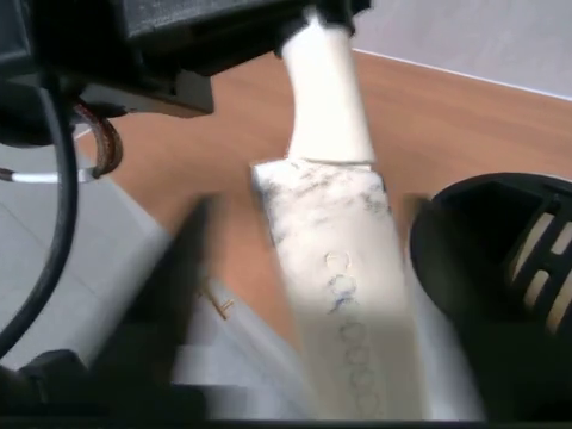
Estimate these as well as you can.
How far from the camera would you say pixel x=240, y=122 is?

80.1 cm

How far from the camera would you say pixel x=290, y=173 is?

13.8 cm

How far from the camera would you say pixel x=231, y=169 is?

69.4 cm

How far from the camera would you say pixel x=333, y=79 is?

13.0 cm

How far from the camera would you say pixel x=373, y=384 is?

13.8 cm

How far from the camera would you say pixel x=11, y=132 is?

17.2 cm

